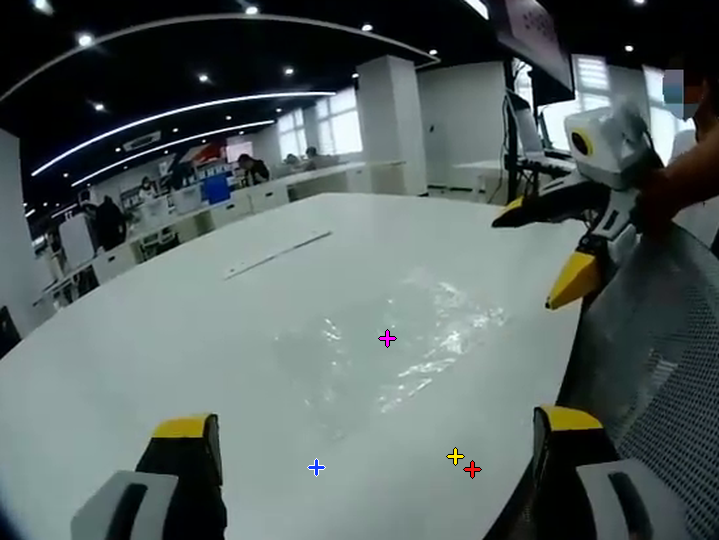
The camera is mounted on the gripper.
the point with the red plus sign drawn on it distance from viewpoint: 15 cm.
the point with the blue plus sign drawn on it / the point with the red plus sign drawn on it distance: 12 cm.
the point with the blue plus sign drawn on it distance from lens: 18 cm.
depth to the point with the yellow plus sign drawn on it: 17 cm.
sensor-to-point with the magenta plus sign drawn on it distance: 31 cm.
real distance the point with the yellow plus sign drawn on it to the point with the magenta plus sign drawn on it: 16 cm.
